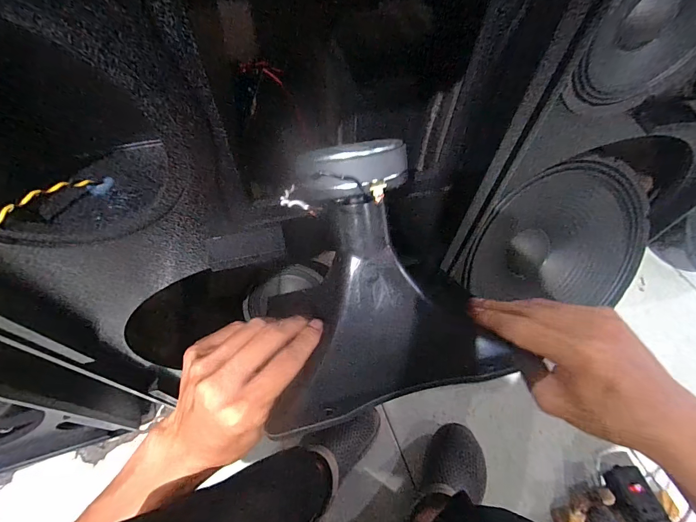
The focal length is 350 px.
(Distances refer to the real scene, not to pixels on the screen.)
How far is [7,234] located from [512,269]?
68.9 cm

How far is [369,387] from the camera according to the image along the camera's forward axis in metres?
0.233

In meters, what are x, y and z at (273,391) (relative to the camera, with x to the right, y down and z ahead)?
(-0.047, 0.083, 0.221)

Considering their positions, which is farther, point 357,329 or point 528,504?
point 528,504

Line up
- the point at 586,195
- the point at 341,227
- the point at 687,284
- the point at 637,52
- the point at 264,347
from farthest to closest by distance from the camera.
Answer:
the point at 687,284, the point at 586,195, the point at 637,52, the point at 341,227, the point at 264,347

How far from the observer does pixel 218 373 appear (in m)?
0.217

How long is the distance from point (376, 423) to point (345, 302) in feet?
1.433

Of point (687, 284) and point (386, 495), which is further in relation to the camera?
point (687, 284)

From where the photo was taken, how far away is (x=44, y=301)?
0.293 m

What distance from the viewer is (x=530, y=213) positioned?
60.5cm

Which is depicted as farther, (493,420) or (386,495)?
(493,420)

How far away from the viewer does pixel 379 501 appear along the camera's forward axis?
58.1 centimetres

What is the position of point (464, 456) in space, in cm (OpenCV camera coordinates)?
(19.9, 33.5, 59.7)

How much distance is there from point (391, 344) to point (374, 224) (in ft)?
0.289

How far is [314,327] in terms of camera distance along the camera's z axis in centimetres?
26.0

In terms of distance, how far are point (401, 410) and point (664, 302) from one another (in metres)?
0.713

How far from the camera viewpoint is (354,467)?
0.604 metres

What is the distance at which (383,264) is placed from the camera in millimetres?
262

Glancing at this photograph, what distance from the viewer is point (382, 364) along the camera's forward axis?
0.242 m

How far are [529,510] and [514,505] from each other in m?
0.025

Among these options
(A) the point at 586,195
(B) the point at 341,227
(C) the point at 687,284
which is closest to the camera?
(B) the point at 341,227

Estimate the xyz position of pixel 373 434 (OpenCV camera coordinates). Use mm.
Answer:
(45, 306, 616)

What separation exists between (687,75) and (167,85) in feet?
1.549
